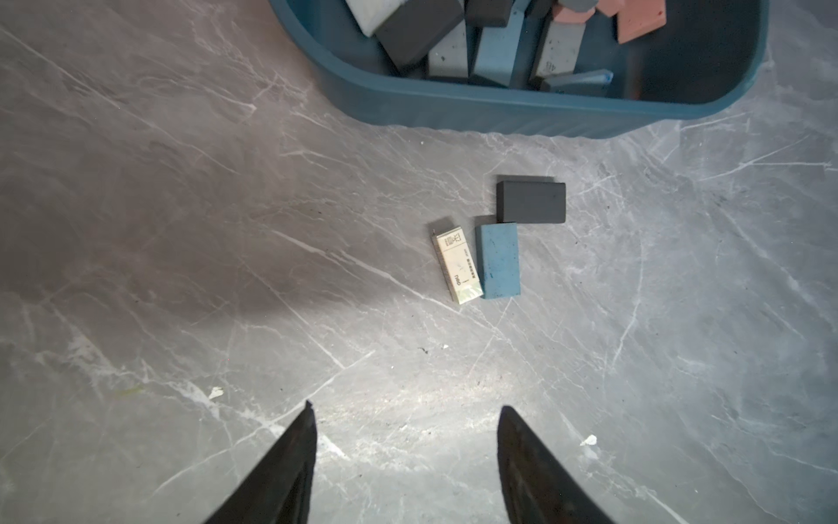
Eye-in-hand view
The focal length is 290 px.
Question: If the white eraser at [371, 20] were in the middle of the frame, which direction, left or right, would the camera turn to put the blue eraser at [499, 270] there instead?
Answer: right

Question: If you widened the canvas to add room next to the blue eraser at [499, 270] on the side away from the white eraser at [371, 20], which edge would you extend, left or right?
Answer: right

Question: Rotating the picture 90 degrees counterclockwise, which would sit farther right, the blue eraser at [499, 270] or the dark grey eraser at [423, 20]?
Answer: the blue eraser

